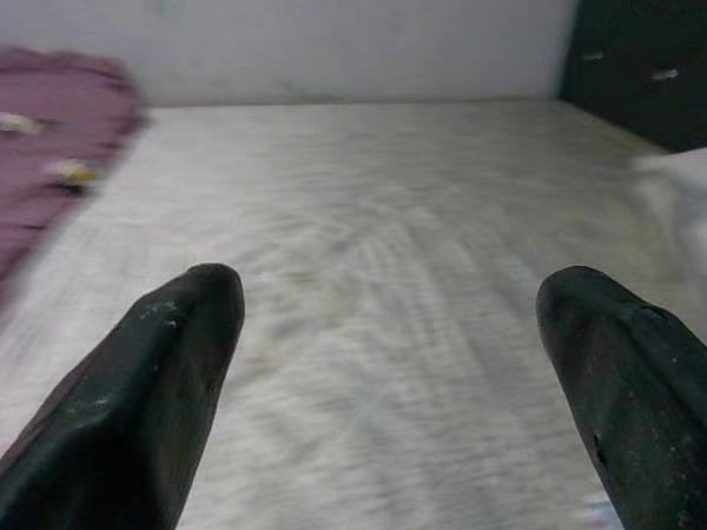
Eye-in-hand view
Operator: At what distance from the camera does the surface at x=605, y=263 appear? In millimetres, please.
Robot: about 680 millimetres
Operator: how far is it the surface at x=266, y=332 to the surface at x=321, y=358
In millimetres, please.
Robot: about 76 millimetres
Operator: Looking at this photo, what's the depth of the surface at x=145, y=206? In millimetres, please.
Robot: about 805 millimetres
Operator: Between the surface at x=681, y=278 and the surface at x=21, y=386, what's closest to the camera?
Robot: the surface at x=21, y=386
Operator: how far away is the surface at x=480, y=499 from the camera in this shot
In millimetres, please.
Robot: about 381 millimetres
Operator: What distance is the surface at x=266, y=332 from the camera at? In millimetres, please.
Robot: about 547 millimetres
